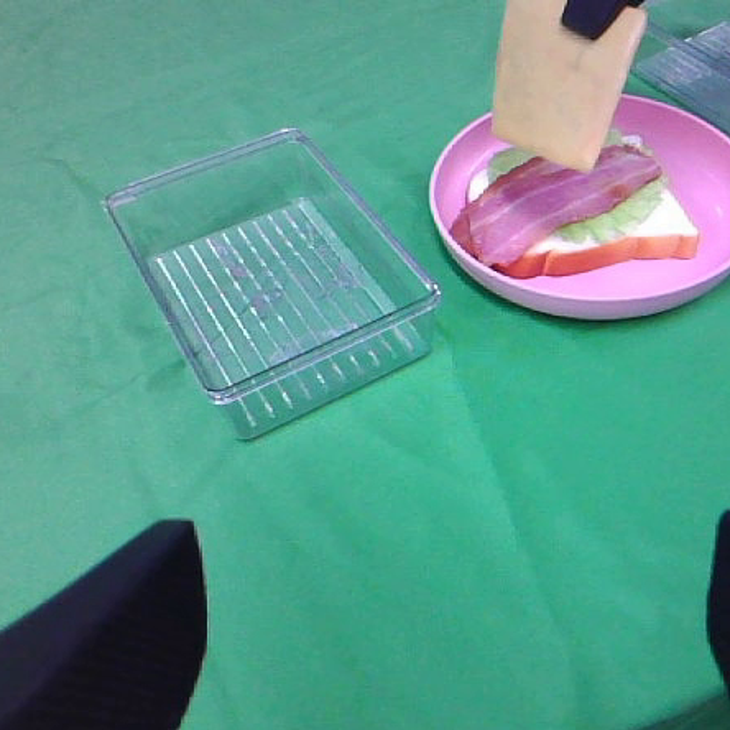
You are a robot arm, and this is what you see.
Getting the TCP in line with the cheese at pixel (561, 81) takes 0.061 metres to the right and 0.057 metres up.
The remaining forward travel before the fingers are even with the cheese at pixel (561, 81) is 0.342 metres.
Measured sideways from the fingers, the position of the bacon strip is 0.062 metres to the right.
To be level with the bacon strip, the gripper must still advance 0.412 metres.
